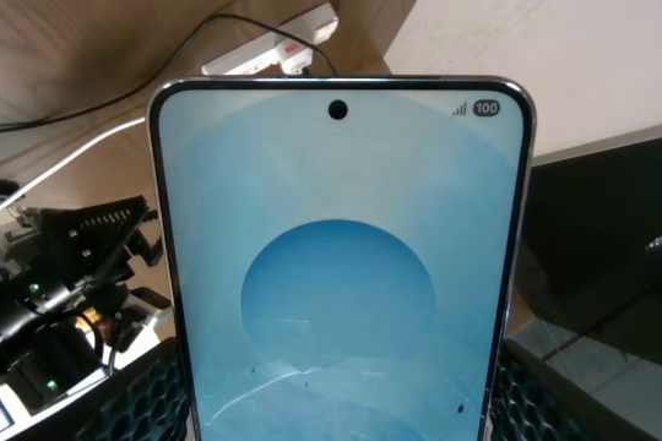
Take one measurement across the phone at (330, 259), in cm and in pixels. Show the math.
Real span ≈ 6.9 cm
Opposite edges: (167, 259), (513, 259)
Apparent span = 513 - 167 = 346 px
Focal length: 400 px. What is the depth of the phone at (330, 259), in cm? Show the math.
Distance = focal length · real span / apparent span = 400 · 6.9 / 346 = 8.0 cm
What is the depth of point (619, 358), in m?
0.911
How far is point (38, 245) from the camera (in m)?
0.348
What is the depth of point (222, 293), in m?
0.082
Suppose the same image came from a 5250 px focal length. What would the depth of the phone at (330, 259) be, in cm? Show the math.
Distance = focal length · real span / apparent span = 5250 · 6.9 / 346 = 104.7 cm
